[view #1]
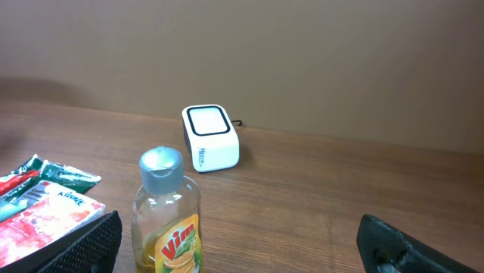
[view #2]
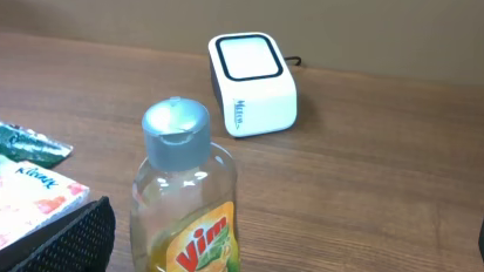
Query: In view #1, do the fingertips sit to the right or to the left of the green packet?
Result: right
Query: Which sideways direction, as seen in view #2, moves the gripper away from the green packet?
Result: right
